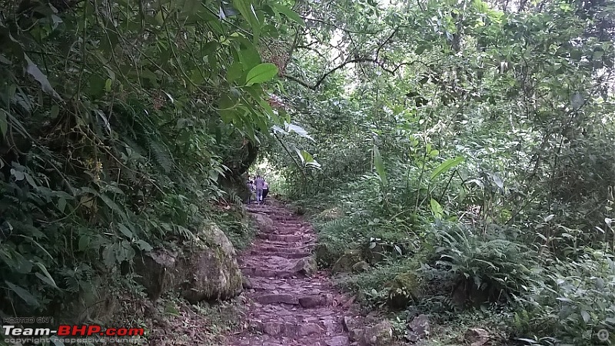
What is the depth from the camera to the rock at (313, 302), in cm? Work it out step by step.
Opposite edges: (298, 303), (326, 299)
Actual span parallel to the image plane ≈ 35.9 cm
Span in the image = √((326 - 298)² + (303 - 299)²) = 28 px
Focal length ≈ 420 px
Distance from the camera = focal length × actual span / span in the image = 420 × 35.9 / 28 = 538.5 cm
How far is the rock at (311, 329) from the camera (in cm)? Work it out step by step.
Opposite edges: (296, 333), (323, 329)
Actual span parallel to the image plane ≈ 29.6 cm
Span in the image = √((323 - 296)² + (333 - 329)²) = 27 px
Distance from the camera = focal length × actual span / span in the image = 420 × 29.6 / 27 = 460.4 cm
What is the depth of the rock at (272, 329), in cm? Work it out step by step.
Opposite edges: (261, 328), (281, 329)
Actual span parallel to the image plane ≈ 21.9 cm
Span in the image = √((281 - 261)² + (329 - 328)²) = 20 px
Distance from the camera = focal length × actual span / span in the image = 420 × 21.9 / 20 = 459.9 cm
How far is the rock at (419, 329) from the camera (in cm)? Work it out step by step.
Opposite edges: (417, 316), (416, 341)
Actual span parallel to the image plane ≈ 24.6 cm
Span in the image = √((417 - 416)² + (341 - 316)²) = 25 px
Distance from the camera = focal length × actual span / span in the image = 420 × 24.6 / 25 = 413.3 cm
